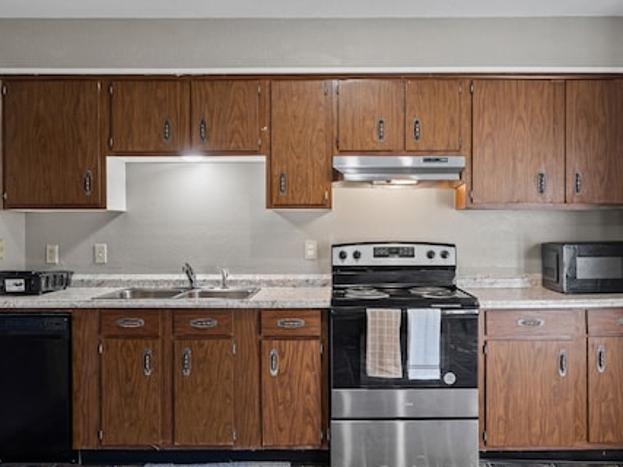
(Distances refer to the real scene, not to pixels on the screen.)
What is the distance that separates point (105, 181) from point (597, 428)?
9.95 ft

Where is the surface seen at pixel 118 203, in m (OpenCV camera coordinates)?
(-1.17, -0.18, 3.41)

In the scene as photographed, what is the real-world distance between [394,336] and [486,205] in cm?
98

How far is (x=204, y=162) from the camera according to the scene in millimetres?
3480

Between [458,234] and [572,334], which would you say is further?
[458,234]

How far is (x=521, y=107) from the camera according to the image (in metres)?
3.08

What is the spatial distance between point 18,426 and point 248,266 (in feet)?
4.89

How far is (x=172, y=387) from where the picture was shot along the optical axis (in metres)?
2.93

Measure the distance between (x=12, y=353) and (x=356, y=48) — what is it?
8.17 ft

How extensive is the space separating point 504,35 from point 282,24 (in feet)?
4.19

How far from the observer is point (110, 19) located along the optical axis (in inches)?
126

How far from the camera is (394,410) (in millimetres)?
2783

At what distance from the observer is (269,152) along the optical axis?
3160mm

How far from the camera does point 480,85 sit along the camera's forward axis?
3.09 metres

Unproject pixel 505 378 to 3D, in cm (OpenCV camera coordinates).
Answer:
(103, 77, 284)

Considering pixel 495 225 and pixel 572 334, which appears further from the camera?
pixel 495 225

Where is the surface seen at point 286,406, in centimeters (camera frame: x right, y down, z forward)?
(-13, 91, 289)

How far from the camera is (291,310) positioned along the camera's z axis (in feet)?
9.48

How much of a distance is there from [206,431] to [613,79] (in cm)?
300

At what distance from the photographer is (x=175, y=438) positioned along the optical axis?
293 cm

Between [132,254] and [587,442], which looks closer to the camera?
[587,442]
